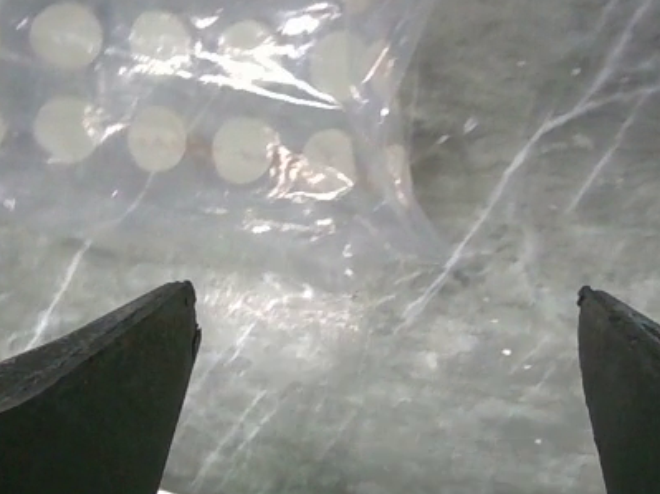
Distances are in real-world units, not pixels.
Distance of the spot at (239, 468) relative to the spot at (106, 352)?
About 10.4 inches

Which of the spot at (579, 395) or the spot at (239, 468) is the shorter distance from the camera?
The spot at (579, 395)

What depth does the camera see the spot at (75, 245) at?
About 14.0 inches

camera-to-spot at (333, 359) minus camera-to-spot at (106, 352)?
About 8.8 inches

Can you measure the spot at (579, 395) to the spot at (75, 245)?
About 9.7 inches

what is distance of the spot at (645, 258) to the camera
About 11.5 inches

